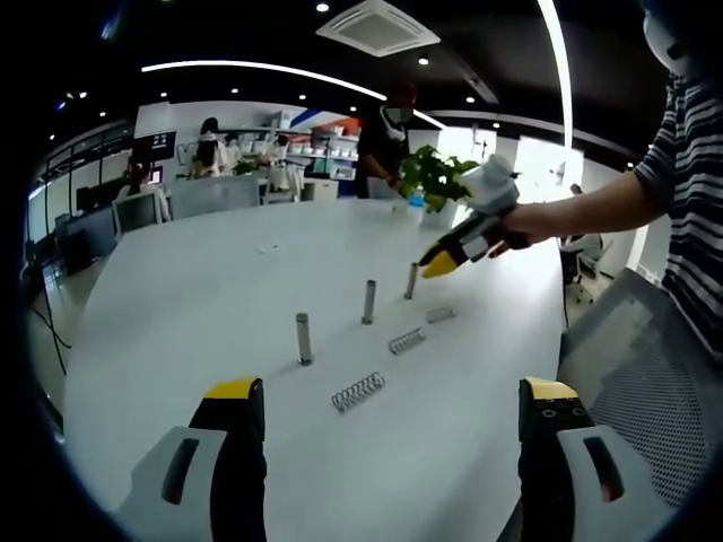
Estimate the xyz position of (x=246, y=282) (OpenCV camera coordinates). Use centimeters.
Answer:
(-23.1, 0.7, 36.3)

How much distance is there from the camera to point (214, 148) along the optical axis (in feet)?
5.344

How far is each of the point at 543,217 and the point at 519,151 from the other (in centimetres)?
436.5

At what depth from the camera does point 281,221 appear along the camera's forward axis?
782mm

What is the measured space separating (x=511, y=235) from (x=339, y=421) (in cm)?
31.6

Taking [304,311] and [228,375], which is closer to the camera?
[228,375]

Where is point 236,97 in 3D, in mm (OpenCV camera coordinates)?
(-2814, -3515, 2962)

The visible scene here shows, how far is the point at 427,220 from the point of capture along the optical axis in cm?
90.2

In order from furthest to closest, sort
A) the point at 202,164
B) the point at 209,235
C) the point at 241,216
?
the point at 202,164 > the point at 241,216 > the point at 209,235

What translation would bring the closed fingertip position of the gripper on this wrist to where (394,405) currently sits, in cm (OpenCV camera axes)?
(0.9, 5.9, 8.4)

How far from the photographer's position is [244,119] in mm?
3393

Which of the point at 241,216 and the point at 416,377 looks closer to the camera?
the point at 416,377

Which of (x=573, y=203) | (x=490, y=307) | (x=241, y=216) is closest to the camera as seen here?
(x=573, y=203)

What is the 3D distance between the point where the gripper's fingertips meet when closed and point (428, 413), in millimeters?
110

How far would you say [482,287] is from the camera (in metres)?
0.470

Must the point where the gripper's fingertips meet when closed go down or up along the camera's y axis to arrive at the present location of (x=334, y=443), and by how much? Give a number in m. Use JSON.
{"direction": "down", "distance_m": 0.073}

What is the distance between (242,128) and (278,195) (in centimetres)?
248.1

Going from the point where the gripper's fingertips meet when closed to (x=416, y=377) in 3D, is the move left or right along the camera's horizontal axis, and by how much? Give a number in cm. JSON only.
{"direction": "right", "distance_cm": 3.3}

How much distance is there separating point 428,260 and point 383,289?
0.305ft

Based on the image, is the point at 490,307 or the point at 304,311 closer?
the point at 304,311

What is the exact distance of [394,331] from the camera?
30.5cm

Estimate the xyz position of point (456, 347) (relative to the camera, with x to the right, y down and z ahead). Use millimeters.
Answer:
(96, 88, 288)

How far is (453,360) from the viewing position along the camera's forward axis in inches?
10.40

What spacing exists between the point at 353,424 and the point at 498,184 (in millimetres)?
318

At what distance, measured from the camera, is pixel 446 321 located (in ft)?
1.113

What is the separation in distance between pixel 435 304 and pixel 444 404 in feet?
0.650

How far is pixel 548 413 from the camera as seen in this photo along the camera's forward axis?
0.063 meters
